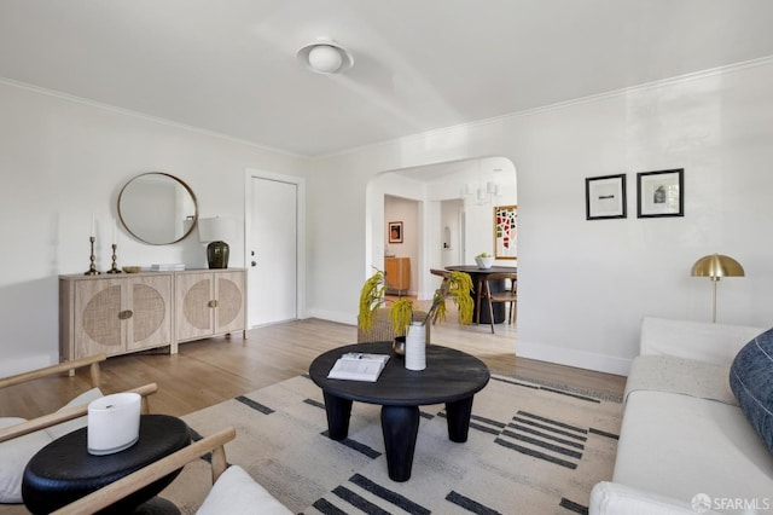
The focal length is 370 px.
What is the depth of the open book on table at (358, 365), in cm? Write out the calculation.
Edges: (327, 377), (389, 356)
True size ≈ 34.4 cm
Size in the image = √((389 − 327)² + (377 − 356)²) = 65 px
Depth = focal length × true size / size in the image = 370 × 34.4 / 65 = 195.8 cm
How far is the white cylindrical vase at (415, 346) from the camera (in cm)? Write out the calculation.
Edges: (415, 321), (415, 371)
True size ≈ 26.5 cm
Size in the image = 371 − 321 = 50 px
Depth = focal length × true size / size in the image = 370 × 26.5 / 50 = 196.1 cm
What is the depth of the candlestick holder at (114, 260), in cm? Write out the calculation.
Edges: (116, 244), (111, 274)
True size ≈ 29.4 cm
Size in the image = √((116 − 111)² + (274 − 244)²) = 30 px
Depth = focal length × true size / size in the image = 370 × 29.4 / 30 = 362.6 cm
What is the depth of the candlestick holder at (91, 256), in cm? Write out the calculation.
Edges: (91, 235), (91, 275)
True size ≈ 37.0 cm
Size in the image = 275 − 235 = 40 px
Depth = focal length × true size / size in the image = 370 × 37.0 / 40 = 342.2 cm
